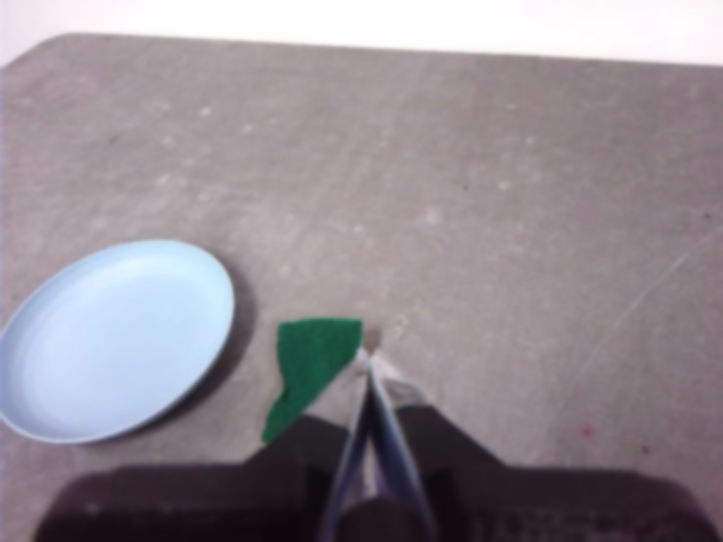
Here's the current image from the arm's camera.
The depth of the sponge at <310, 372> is 38.8 centimetres.
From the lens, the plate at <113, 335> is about 44.4 centimetres away.
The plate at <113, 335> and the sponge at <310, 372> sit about 18.7 centimetres from each other.
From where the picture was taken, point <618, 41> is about 66.1 centimetres away.
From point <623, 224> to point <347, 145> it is 31.3 centimetres.
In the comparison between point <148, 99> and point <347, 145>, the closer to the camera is point <347, 145>.
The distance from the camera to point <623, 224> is 47.9 centimetres.
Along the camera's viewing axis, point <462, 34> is 71.7 centimetres out.
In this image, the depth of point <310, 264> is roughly 48.7 centimetres.
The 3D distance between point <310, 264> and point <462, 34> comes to 44.0 centimetres.
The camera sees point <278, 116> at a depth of 66.5 centimetres.
